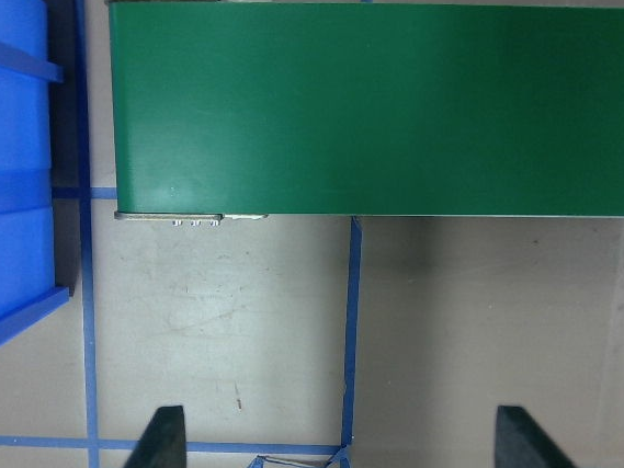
From the surface at (553,463) to the surface at (69,240) it is 435 millimeters.
The surface at (553,463) appears at a camera distance of 114 millimeters.
Of the surface at (254,145) and the surface at (69,240), the camera is farther from the surface at (69,240).
In this photo, of the surface at (258,460) and the surface at (206,68), the more distant one is the surface at (258,460).
The depth at the surface at (507,179) is 380 millimeters.
